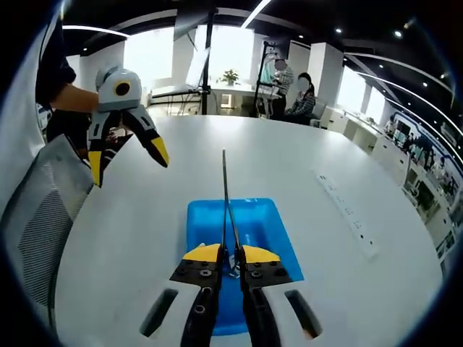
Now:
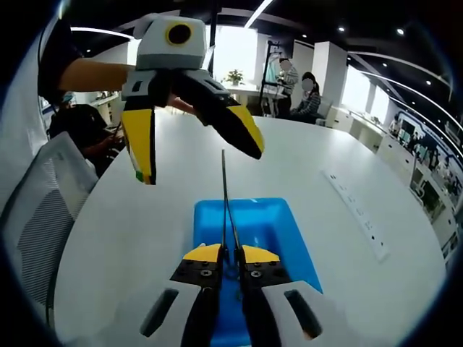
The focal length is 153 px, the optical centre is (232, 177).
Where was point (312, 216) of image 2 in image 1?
[300, 215]
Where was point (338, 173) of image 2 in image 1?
[328, 173]
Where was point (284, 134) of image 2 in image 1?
[277, 135]
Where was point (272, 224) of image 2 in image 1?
[261, 222]
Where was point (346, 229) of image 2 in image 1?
[335, 228]
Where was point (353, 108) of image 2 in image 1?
[348, 108]
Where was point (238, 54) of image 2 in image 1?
[234, 54]
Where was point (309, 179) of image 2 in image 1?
[300, 180]
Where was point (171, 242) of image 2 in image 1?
[166, 239]
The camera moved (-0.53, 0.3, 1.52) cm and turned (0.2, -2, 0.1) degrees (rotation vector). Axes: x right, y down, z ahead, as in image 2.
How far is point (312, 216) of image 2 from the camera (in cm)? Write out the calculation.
In image 1: (300, 215)
Lens distortion: too large to triangulate
Depth by eye ~ 24.5 cm
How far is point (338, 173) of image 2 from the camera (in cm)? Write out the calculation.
In image 1: (328, 173)
Lens distortion: too large to triangulate
Depth by eye ~ 37.0 cm
